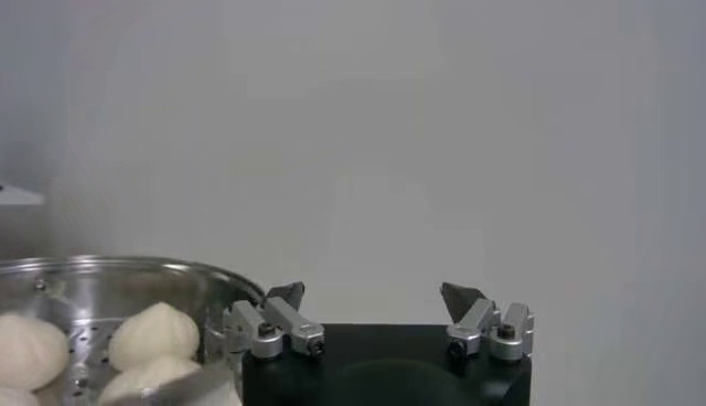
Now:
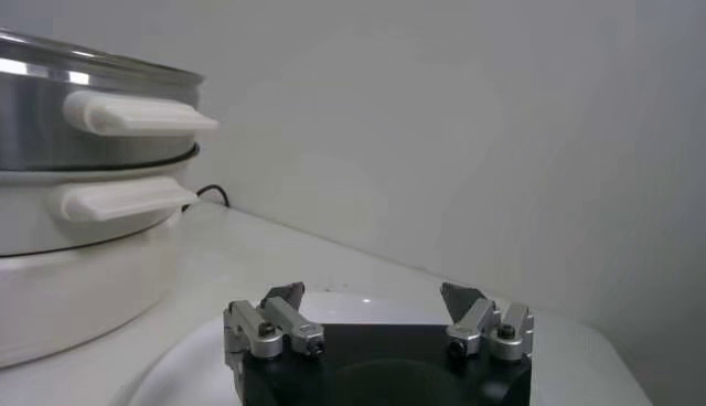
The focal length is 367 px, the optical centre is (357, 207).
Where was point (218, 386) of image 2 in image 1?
out of view
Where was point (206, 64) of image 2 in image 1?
[294, 238]
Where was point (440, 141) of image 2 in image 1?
[568, 351]
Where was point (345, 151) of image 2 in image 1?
hidden
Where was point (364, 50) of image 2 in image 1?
[461, 235]
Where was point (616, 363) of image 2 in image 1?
out of view
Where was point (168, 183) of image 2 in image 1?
out of view
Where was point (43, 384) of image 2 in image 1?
out of view
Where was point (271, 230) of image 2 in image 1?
out of view
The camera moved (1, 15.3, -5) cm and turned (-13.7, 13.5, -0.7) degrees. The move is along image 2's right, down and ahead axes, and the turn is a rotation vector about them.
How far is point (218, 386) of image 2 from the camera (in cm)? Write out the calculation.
In image 1: out of view, so can't triangulate
Depth: about 25.8 cm
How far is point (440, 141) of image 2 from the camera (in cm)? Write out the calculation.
In image 1: (568, 351)
Lens distortion: small
Corrected for the turn = (568, 351) rotated by (13.7, -13.5, 0.7) degrees = (455, 250)
Disparity in y = 250 - 141 = 109 px
Pixels from centre = 250 - 207 = 43 px
Depth = (focal length * move down - pixels from centre * move ahead) / disparity = (367 * 15.3 - 43 * (-5)) / 109 = (5615.1 - (-215)) / 109 = 5830.1 / 109 = 53.5 cm
